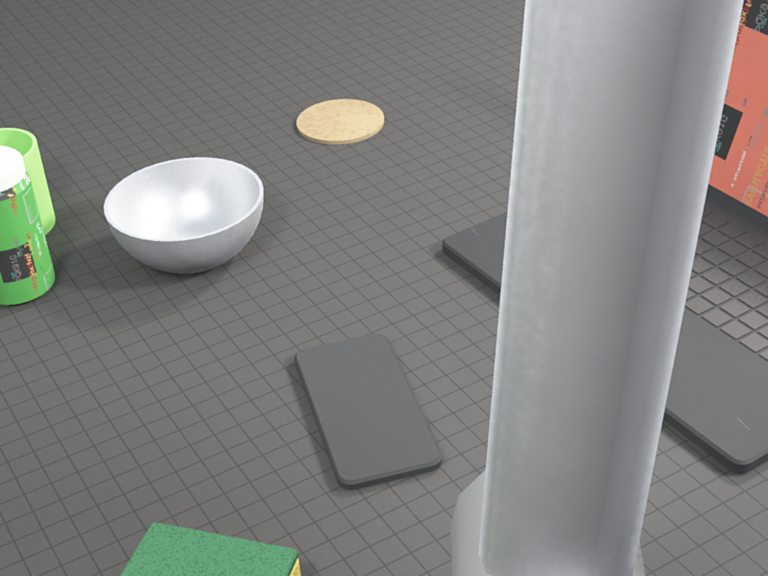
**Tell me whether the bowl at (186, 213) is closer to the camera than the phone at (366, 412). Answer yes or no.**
no

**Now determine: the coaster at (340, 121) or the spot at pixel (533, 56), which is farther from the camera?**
coaster at (340, 121)

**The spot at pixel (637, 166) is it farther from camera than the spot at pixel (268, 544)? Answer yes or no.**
no

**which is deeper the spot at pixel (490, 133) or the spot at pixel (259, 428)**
spot at pixel (490, 133)

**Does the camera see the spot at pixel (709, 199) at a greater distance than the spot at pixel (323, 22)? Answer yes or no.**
no

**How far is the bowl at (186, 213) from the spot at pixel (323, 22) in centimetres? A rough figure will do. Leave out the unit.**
44

